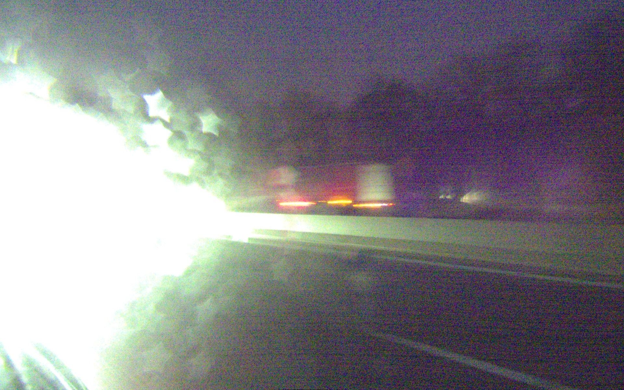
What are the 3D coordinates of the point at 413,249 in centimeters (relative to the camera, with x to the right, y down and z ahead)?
(282, 144, 860)

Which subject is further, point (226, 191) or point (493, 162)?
point (226, 191)

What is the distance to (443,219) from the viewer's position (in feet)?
27.3

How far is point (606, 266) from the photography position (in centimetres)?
605

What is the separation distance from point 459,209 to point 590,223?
261 cm

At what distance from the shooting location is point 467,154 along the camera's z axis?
42.6 metres

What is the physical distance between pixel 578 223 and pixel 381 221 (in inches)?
176

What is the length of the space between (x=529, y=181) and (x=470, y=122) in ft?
36.7

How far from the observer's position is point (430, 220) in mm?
8563

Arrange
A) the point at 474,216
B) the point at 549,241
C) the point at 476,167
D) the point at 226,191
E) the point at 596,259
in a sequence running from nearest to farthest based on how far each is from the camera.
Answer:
1. the point at 596,259
2. the point at 549,241
3. the point at 474,216
4. the point at 476,167
5. the point at 226,191

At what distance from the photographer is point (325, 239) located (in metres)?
10.6

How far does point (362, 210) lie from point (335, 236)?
127 centimetres

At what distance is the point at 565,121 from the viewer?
1257 inches

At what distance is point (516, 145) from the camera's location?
1344 inches

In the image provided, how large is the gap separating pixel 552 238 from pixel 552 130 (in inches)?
1265

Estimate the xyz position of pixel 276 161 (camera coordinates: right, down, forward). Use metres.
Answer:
(-7.30, -7.45, 76.27)

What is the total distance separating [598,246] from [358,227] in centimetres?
549

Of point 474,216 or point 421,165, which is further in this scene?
point 421,165

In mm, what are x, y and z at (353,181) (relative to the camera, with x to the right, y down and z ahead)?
(3531, -930, 24549)

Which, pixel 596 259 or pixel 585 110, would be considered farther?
pixel 585 110

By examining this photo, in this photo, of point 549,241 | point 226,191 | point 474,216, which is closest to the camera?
point 549,241

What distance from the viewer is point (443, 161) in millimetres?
38227

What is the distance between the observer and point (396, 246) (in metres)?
9.00
